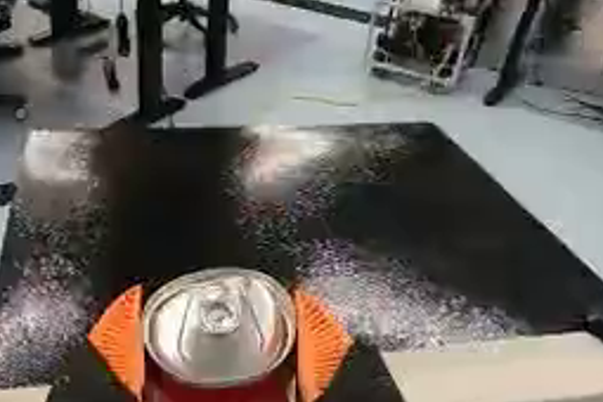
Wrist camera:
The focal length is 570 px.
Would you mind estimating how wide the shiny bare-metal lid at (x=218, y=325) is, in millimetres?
47 mm

